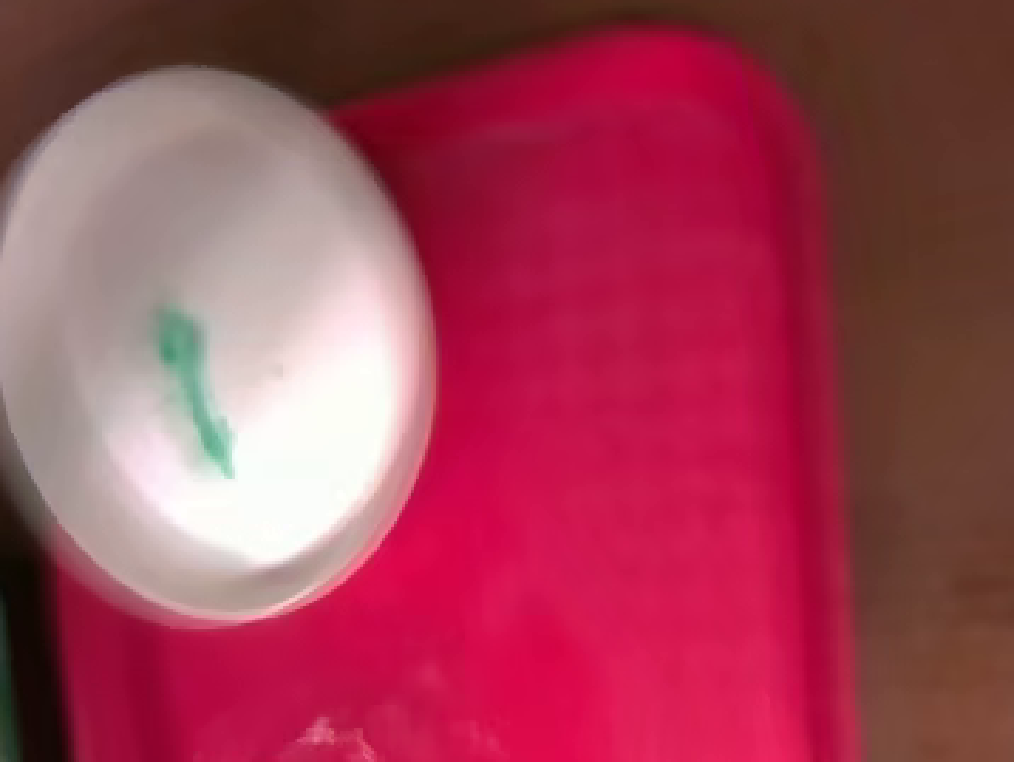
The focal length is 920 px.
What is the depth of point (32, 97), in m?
0.383
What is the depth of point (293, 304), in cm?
33.1
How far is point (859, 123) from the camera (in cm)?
26.4
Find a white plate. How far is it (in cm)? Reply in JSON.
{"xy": [199, 304], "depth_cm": 34.5}
